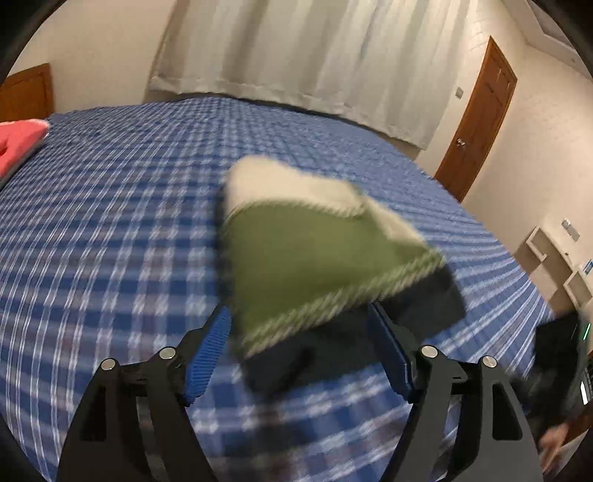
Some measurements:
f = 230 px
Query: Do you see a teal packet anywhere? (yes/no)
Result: No
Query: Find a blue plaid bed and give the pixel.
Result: (111,208)
